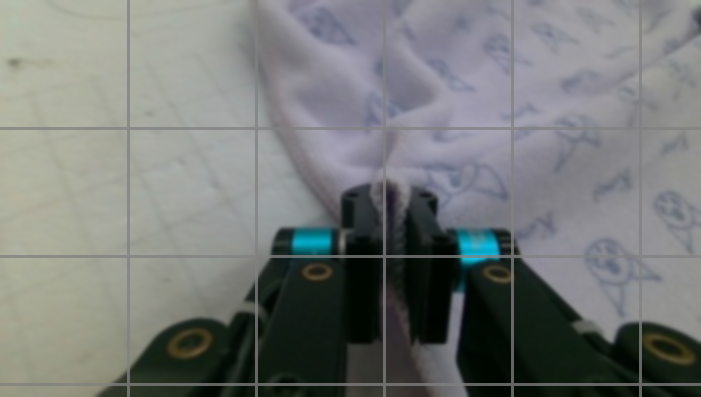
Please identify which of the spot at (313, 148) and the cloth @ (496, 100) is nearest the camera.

The spot at (313, 148)

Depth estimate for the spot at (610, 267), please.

About 12.1 centimetres

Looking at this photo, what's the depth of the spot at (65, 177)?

About 11.2 centimetres

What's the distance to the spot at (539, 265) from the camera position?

About 11.3 centimetres

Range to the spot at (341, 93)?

About 13.5 centimetres

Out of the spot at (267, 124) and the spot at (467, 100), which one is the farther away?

The spot at (467, 100)

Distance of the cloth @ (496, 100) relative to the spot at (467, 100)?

About 1.6 centimetres

